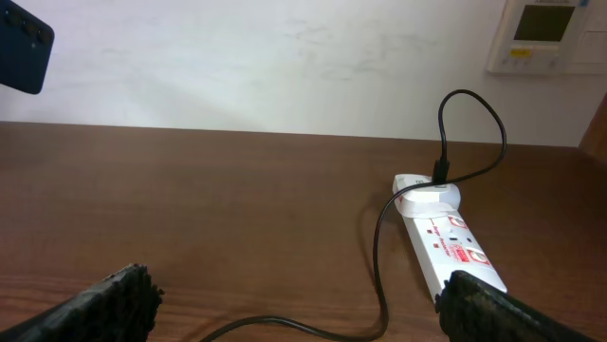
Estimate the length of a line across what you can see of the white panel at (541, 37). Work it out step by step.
Real size ≈ 14.2 cm
Opposite edges: (495, 37), (579, 37)
Size in the image = 579 - 495 = 84 px
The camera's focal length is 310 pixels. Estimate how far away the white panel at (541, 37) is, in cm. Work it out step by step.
Distance from the camera = focal length · real size / size in the image = 310 · 14.2 / 84 = 52.4 cm
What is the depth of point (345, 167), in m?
0.518
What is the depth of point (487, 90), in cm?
58.1
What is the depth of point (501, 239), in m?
0.374
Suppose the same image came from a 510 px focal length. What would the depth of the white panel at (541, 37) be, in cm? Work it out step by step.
Distance from the camera = focal length · real size / size in the image = 510 · 14.2 / 84 = 86.2 cm
